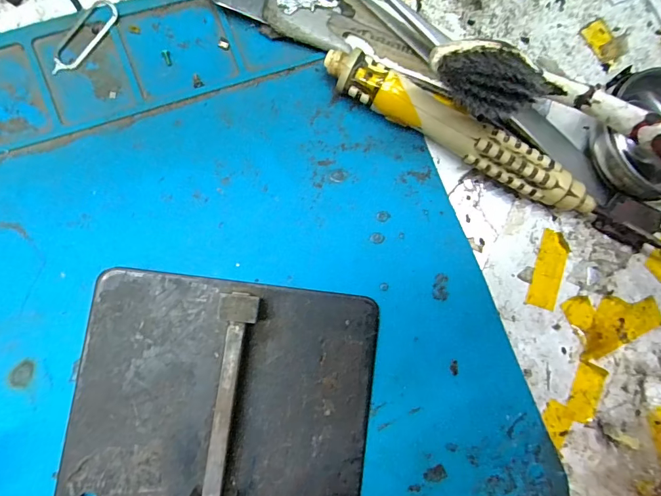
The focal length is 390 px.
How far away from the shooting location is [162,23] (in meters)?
0.123

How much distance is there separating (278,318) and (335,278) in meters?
0.020

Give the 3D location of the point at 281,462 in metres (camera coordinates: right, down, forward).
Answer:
(-0.014, 0.060, 0.109)

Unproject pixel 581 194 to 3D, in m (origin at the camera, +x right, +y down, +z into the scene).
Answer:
(0.077, -0.016, 0.117)

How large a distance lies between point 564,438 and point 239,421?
0.099 metres

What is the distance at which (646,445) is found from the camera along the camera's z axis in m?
0.119

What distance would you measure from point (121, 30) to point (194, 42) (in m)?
0.021

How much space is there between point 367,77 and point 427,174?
0.113ft

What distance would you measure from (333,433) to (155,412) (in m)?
0.049

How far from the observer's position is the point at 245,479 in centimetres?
10.8

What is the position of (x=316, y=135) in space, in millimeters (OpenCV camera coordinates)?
(-4, -35, 124)

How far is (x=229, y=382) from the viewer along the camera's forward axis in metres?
0.103

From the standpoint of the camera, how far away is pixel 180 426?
10.8 cm

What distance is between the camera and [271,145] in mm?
122

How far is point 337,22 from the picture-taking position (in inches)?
4.82

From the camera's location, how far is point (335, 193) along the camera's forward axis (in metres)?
0.122

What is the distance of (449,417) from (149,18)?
15.1 cm

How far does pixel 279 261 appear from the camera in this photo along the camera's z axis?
11.8 centimetres
